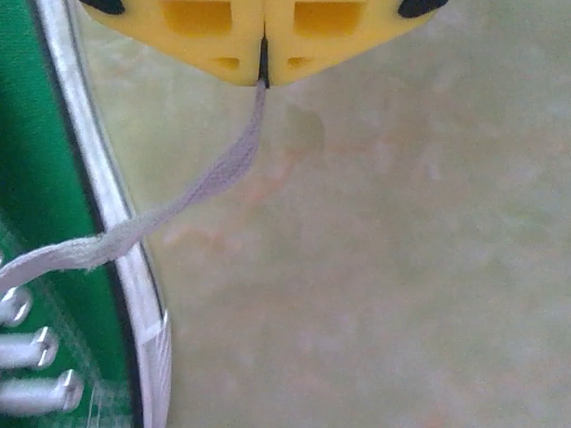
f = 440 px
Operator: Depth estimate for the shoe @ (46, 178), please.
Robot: The shoe @ (46, 178) sits about 135 mm away.
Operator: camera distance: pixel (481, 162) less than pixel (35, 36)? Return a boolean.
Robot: false
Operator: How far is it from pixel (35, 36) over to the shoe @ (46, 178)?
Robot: My estimate is 44 mm.
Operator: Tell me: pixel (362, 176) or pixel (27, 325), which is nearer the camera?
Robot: Pixel (27, 325), it seems.
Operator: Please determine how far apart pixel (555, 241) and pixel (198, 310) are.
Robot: Estimated: 143 mm.
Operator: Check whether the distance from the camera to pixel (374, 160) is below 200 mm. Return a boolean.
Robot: true
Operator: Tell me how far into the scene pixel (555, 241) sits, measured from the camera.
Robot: I'd estimate 172 mm.
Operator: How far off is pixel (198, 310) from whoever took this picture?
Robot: Pixel (198, 310) sits about 174 mm away.
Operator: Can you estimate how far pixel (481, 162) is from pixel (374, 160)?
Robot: About 41 mm.
